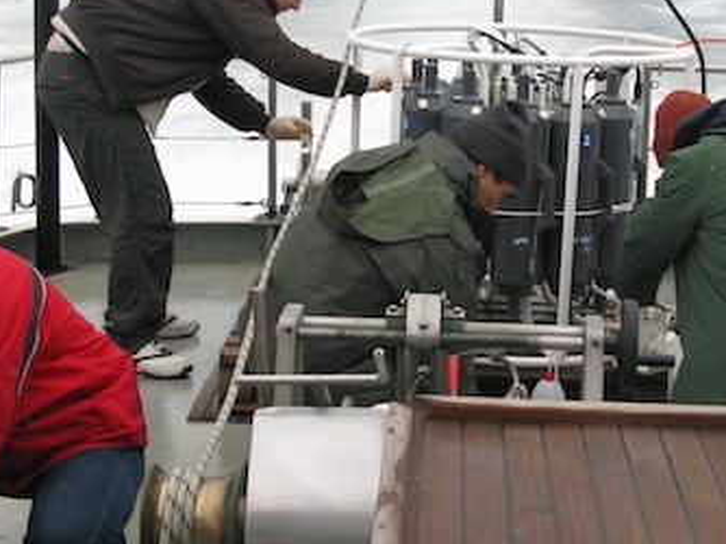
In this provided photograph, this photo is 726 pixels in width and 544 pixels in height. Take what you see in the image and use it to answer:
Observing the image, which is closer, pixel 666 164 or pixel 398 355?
pixel 398 355

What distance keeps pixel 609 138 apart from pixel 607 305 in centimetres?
43

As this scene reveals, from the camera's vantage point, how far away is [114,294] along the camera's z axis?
4.42 meters

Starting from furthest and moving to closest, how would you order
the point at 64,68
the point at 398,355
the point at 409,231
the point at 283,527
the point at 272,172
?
the point at 272,172 > the point at 64,68 > the point at 409,231 > the point at 398,355 > the point at 283,527

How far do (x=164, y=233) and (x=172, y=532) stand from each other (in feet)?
7.43

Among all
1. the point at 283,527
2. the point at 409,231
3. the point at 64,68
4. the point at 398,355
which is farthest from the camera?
the point at 64,68

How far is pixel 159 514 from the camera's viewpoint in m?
2.22

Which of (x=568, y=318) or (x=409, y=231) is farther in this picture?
(x=568, y=318)

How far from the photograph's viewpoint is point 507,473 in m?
1.75

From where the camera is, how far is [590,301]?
12.6ft

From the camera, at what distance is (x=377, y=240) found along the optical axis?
10.1ft

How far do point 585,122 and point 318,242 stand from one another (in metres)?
0.90

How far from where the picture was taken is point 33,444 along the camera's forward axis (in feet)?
9.36

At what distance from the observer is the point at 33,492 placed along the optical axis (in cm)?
290

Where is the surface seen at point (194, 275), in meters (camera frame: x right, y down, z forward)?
(-0.58, 0.01, 5.51)

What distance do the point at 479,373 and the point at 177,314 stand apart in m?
1.37

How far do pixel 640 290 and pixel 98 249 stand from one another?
9.35 feet

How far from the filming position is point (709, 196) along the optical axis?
3144 mm

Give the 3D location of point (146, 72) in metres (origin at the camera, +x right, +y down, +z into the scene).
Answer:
(-0.59, -0.55, 4.34)

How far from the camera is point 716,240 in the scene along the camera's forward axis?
10.3 feet

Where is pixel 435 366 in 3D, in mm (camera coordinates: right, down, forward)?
(130, 168, 2789)

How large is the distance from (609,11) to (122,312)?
868cm

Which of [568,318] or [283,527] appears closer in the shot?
[283,527]
